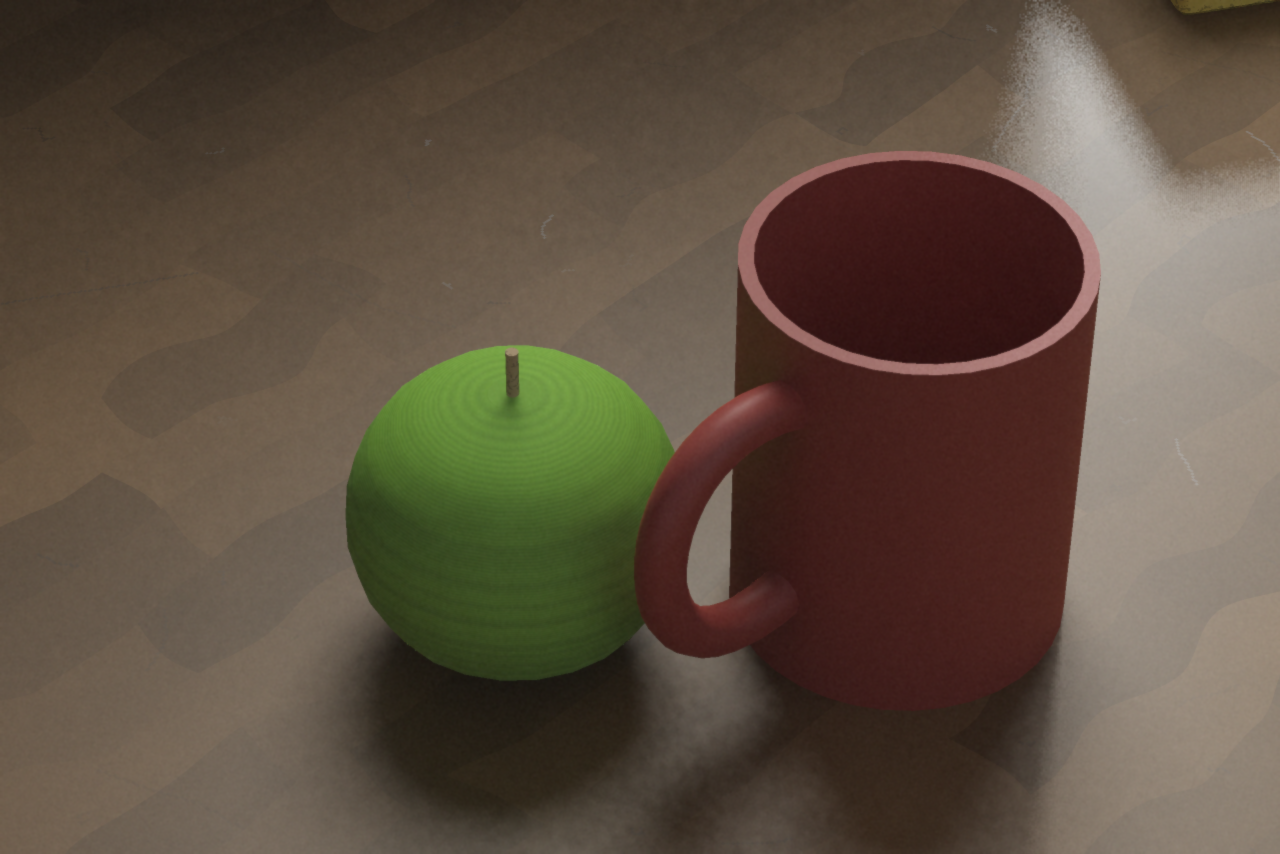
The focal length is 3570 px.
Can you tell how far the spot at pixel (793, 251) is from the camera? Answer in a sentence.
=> The distance from the camera to the spot at pixel (793, 251) is 69.2 cm.
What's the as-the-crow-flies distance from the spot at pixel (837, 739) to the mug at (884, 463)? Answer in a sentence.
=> The distance from the spot at pixel (837, 739) to the mug at (884, 463) is 6.5 cm.
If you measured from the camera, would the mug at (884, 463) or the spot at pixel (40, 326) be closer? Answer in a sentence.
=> Of the mug at (884, 463) and the spot at pixel (40, 326), the shallower in depth is the mug at (884, 463).
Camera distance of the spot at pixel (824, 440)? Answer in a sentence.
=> From the lens, the spot at pixel (824, 440) is about 65.8 cm away.
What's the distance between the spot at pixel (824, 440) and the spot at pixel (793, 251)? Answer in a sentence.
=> A straight line from the spot at pixel (824, 440) to the spot at pixel (793, 251) would be 5.0 cm long.
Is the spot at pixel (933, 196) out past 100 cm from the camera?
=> no
